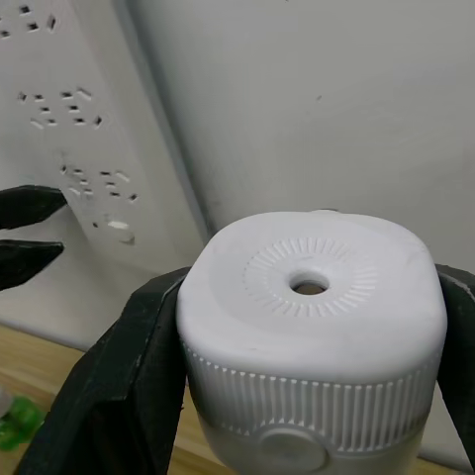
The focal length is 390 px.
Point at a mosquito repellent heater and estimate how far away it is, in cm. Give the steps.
Location: (308, 316)
Edge pixels: (181, 342), (444, 342)
Span in pixels = 444 - 181 = 263 px
True span ≈ 4.8 cm
Distance from the camera = focal length * true span / span in pixels = 390 * 4.8 / 263 = 7.1 cm
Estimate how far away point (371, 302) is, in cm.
7.6
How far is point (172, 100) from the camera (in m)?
0.187
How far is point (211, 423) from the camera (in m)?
0.077
